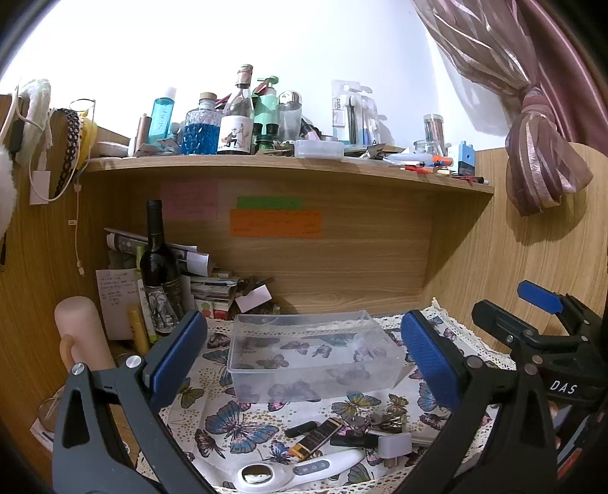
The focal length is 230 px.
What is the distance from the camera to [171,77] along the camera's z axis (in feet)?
1.354

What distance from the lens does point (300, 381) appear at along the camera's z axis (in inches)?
10.93

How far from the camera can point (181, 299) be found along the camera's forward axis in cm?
34.7

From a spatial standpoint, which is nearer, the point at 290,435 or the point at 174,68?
the point at 290,435

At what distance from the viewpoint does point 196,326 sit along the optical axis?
0.090 meters

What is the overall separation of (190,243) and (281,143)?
1.040ft

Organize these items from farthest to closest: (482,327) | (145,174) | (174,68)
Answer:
(174,68)
(145,174)
(482,327)

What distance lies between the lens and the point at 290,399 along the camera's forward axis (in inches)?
11.27

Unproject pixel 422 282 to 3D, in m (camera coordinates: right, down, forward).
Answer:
(0.341, 0.108, 0.608)

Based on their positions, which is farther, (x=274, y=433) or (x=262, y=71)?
(x=262, y=71)

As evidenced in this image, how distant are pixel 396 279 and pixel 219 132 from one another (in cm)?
54.1

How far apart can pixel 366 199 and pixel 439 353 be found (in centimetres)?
50.0

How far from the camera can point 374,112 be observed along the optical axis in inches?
18.32

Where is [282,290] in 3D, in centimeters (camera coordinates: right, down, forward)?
(-5.3, 10.7, 54.9)

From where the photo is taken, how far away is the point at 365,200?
0.537m

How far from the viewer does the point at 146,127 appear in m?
0.281

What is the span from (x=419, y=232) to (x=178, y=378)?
0.627 m

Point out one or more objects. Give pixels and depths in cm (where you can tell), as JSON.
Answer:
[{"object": "butterfly cloth", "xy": [235, 426], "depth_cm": 23.1}, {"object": "cluttered shelf", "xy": [289, 167], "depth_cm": 29.1}, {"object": "black-and-gold lighter", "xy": [317, 440], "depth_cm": 21.2}, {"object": "dark wine bottle", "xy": [158, 266], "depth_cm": 31.6}, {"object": "pink cylinder", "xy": [81, 334]}, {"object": "clear plastic box", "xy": [311, 353]}]
